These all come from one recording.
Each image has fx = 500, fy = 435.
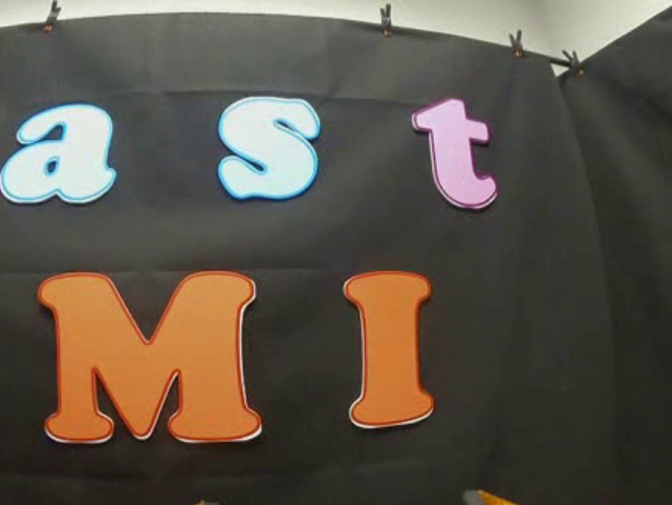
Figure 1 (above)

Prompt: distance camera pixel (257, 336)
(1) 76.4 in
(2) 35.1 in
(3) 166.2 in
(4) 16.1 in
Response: 2

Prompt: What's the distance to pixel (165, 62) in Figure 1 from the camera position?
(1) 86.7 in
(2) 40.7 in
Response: 2

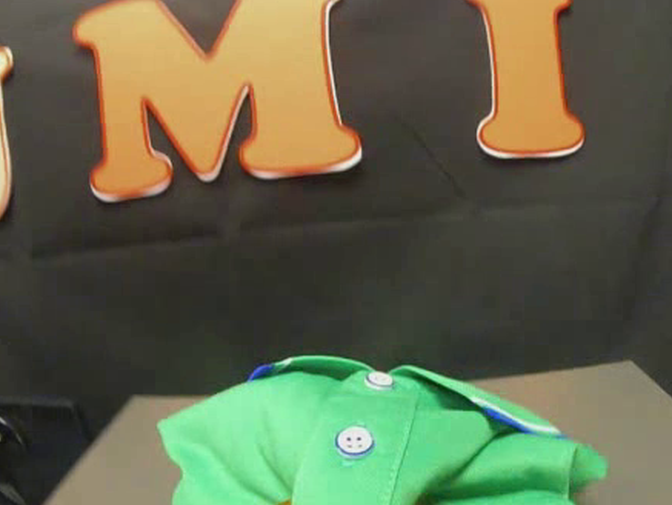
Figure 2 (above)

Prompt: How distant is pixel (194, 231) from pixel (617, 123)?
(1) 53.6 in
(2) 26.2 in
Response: 2

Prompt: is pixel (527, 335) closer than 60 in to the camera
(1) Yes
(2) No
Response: 1

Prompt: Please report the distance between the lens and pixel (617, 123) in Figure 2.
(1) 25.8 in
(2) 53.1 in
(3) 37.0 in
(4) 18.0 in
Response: 1

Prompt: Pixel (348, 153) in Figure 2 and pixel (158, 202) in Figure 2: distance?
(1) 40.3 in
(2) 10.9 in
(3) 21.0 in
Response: 2

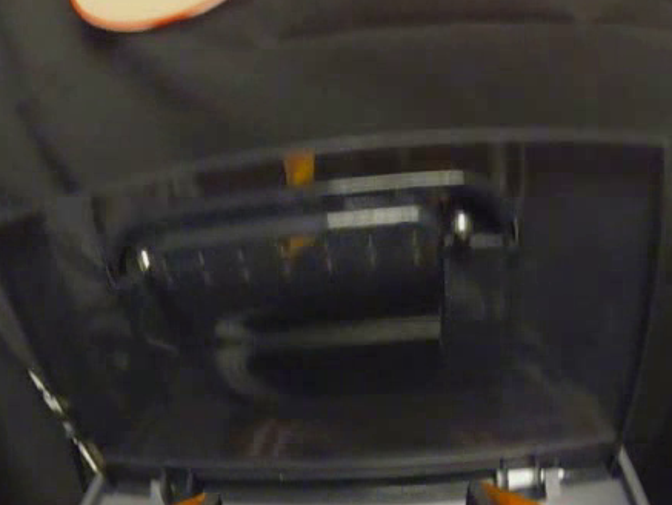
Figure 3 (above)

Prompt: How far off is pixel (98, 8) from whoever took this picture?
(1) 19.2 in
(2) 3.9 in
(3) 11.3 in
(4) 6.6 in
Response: 1

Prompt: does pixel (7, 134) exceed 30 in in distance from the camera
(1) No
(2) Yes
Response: 1

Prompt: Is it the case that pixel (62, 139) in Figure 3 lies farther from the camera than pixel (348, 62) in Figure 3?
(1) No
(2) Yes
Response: 2

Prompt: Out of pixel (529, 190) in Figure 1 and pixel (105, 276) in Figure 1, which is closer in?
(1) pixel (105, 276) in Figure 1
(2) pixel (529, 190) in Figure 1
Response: 1

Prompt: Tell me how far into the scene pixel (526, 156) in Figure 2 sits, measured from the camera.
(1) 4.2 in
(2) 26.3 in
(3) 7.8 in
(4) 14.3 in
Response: 2

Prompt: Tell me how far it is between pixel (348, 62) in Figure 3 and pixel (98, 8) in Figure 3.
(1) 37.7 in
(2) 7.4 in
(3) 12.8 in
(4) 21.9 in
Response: 3

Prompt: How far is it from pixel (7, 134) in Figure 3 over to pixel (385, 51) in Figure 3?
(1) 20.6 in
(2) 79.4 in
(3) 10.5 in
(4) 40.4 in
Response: 1

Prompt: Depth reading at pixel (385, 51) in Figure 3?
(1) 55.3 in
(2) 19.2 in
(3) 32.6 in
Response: 2

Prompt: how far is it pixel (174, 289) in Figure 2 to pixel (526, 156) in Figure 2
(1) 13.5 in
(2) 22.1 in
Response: 2

